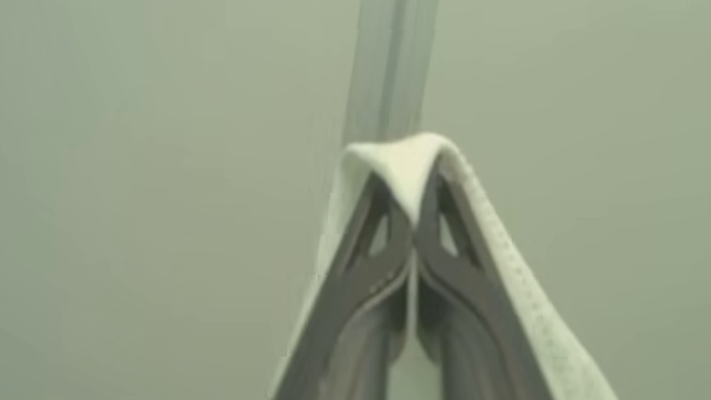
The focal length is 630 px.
1. Distance from camera to the spot at x=541, y=175 minus distance to the spot at x=13, y=330: what is it in centimetres? Spell it out.
sixteen centimetres
2. Distance from camera to the spot at x=622, y=132 minus distance to the spot at x=328, y=49: what is it in centimetres? Spell it out.
thirteen centimetres
3. the depth at the spot at x=418, y=46 in centimetres? Spell it out.
fifty-three centimetres
4. i need the depth for the spot at x=167, y=59
(in centimetres) Spell it out.
forty-six centimetres
5. Tell me if the spot at x=227, y=128 is beyond 84 centimetres from the camera. Answer yes or no.
no
